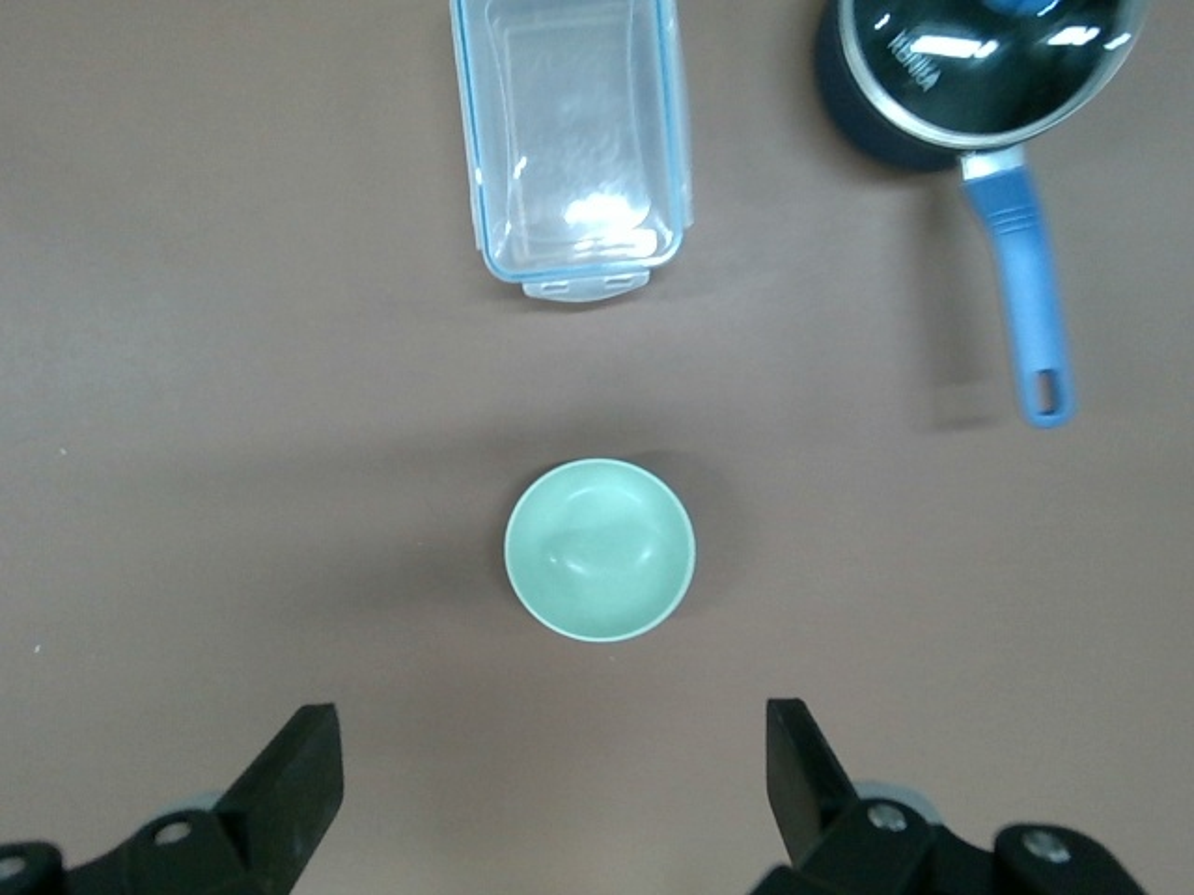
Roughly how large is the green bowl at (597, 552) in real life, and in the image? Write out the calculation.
Real size ≈ 13.8 cm
Opposite edges: (504, 550), (696, 550)
Apparent size = 696 − 504 = 192 px
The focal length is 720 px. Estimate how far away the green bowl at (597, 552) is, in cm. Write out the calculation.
Depth = focal length × real size ÷ apparent size = 720 × 13.8 ÷ 192 = 51.8 cm
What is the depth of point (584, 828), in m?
0.603
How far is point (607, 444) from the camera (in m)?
0.552
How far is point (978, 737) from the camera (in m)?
0.575
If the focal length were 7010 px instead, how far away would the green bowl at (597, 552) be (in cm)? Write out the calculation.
Depth = focal length × real size ÷ apparent size = 7010 × 13.8 ÷ 192 = 503.8 cm
